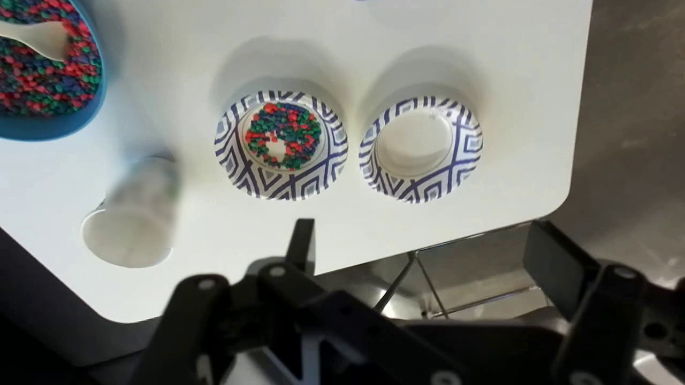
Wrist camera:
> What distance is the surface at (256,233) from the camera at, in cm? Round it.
Its depth is about 57 centimetres.
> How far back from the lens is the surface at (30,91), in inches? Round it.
Estimated at 15 inches.
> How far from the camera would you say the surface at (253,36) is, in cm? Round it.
That's 40 centimetres.
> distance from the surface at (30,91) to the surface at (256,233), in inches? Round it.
Around 12 inches, point to point.
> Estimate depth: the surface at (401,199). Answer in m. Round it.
About 0.51 metres from the camera.
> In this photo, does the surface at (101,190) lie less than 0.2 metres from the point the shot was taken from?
Nope.
